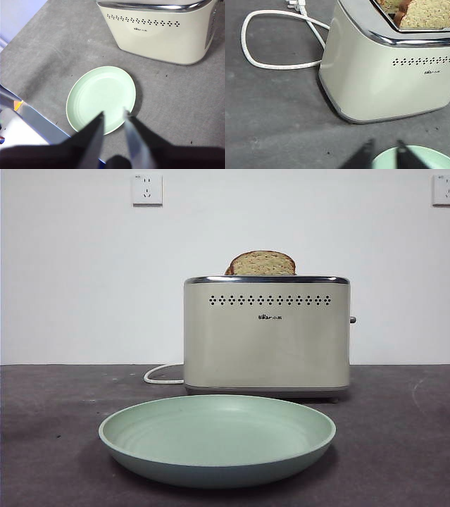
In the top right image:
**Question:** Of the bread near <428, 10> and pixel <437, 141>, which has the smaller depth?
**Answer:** bread near <428, 10>

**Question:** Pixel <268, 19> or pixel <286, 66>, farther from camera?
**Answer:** pixel <268, 19>

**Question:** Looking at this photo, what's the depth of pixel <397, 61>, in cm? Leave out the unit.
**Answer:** 44.5

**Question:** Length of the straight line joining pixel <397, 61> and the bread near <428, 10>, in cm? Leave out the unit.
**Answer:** 9.4

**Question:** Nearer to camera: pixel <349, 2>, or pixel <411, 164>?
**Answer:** pixel <411, 164>

